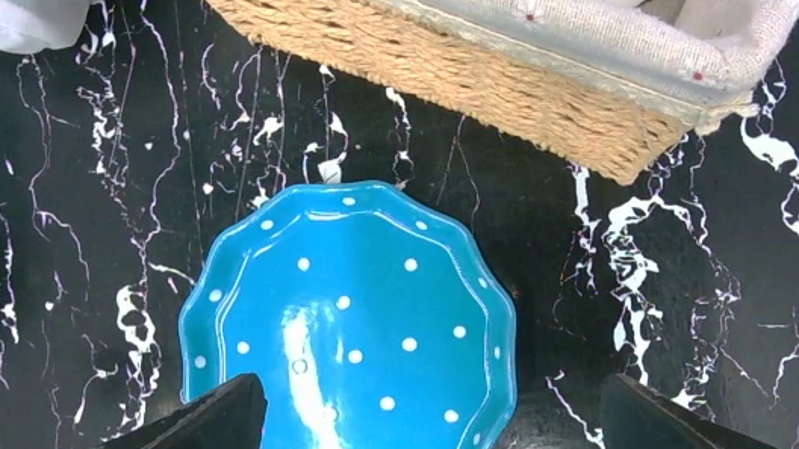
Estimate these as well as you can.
1. How should I move, left or right, to get my gripper in line with the basket at column 590, row 79?
right
2. Would the hand remain short of the basket at column 590, row 79 following a 20 cm forward move along its axis? (Y/N)
N
